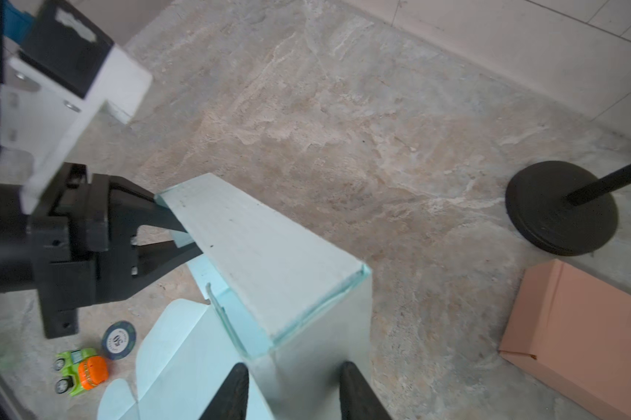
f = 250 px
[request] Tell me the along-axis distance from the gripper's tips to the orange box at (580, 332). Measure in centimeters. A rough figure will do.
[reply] approx. 11 centimeters
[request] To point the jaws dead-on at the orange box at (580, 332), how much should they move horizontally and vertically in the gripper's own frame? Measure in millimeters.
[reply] 280 millimeters to the right and 95 millimeters down
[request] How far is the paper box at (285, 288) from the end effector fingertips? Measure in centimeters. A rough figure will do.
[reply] approx. 4 centimeters
